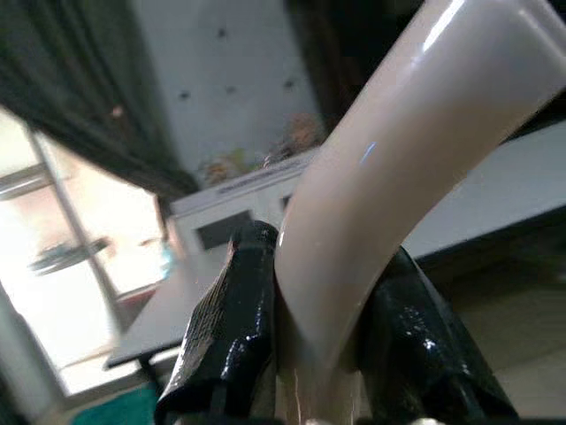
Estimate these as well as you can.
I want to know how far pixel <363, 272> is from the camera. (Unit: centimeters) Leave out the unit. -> 6.0
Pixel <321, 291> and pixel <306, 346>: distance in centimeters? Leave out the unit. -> 1.2
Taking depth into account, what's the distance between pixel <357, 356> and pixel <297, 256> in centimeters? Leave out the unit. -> 2.5
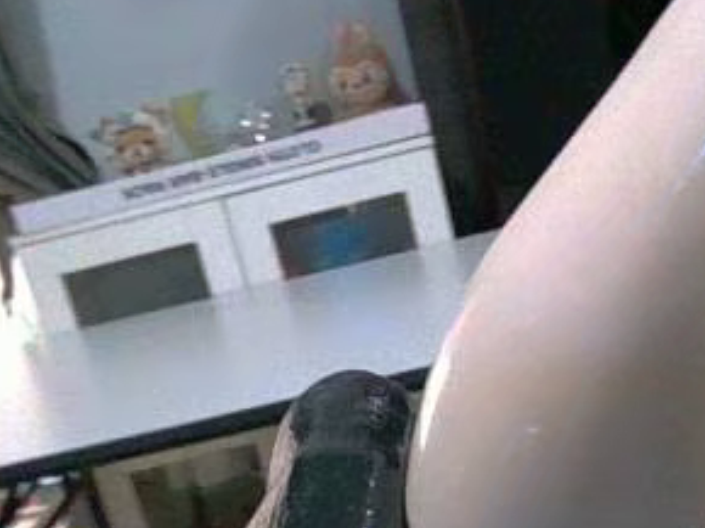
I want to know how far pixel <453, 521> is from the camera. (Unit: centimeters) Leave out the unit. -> 6.4
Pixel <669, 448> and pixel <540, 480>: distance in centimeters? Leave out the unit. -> 0.8
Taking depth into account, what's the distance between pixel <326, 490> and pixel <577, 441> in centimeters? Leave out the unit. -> 1.9
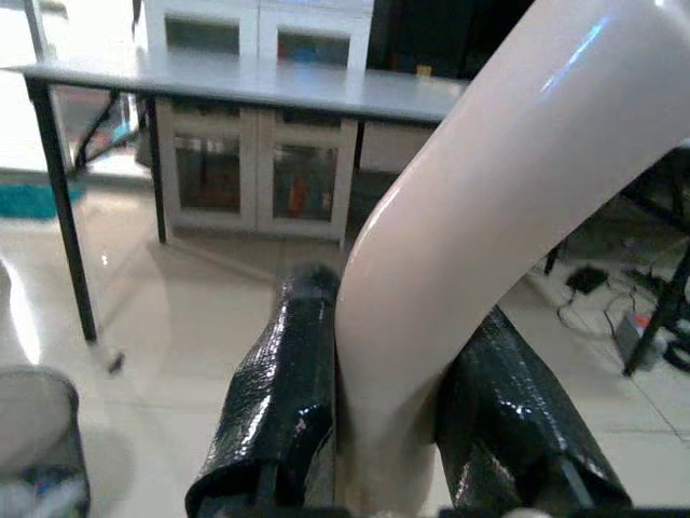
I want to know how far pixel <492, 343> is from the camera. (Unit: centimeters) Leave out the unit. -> 6.3
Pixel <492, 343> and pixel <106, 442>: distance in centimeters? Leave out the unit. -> 97.7
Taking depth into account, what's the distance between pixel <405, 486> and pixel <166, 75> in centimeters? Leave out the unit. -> 98.7
